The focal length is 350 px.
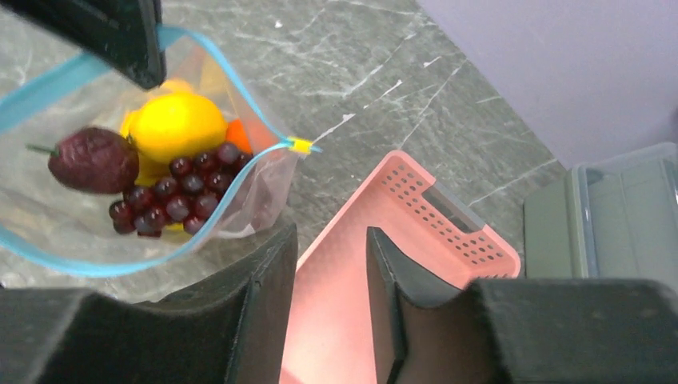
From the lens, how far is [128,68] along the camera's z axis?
0.607 feet

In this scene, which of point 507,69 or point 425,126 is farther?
point 507,69

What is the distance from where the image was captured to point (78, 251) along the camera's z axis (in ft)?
1.144

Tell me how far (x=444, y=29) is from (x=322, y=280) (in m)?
0.507

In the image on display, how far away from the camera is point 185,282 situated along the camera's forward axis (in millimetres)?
370

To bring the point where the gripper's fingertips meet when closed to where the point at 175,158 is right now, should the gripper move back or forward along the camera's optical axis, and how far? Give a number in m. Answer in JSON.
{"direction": "forward", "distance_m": 0.153}

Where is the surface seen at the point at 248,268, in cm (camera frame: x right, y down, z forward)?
(-2.7, 2.1, 9.5)

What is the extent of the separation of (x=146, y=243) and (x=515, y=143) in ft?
1.882

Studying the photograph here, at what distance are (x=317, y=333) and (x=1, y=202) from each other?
349mm

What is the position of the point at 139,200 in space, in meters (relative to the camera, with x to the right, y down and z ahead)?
(-0.170, 0.008, 0.285)

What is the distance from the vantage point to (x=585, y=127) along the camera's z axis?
0.560 metres

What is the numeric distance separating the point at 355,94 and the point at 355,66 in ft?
0.177

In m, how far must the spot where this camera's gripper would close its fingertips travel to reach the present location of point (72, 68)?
0.166

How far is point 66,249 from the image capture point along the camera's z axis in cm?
34.6

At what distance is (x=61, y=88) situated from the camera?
18.6 cm

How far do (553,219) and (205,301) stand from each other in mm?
520

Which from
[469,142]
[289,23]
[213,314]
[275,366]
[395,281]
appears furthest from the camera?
[469,142]

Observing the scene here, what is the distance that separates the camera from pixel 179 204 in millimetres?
284

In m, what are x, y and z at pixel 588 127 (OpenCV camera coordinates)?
(0.394, -0.102, 0.557)

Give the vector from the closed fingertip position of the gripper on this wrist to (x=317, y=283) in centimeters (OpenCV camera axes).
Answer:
(-2.7, 9.2, 26.2)

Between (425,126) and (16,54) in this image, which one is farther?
(425,126)

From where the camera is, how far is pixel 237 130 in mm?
349

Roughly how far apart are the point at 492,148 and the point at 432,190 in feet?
0.729

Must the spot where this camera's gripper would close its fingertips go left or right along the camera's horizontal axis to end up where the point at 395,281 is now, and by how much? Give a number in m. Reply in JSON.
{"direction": "right", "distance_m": 0.018}

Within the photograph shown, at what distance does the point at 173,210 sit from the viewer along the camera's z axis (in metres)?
0.284

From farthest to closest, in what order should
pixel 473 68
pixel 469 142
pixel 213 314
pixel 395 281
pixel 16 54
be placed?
1. pixel 473 68
2. pixel 469 142
3. pixel 16 54
4. pixel 395 281
5. pixel 213 314

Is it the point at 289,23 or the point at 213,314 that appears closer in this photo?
the point at 213,314
